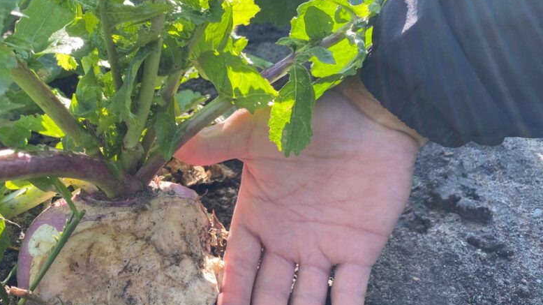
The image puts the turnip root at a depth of 0.518 m.
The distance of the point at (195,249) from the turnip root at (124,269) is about 0.052 m.
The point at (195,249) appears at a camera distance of 0.543 m.
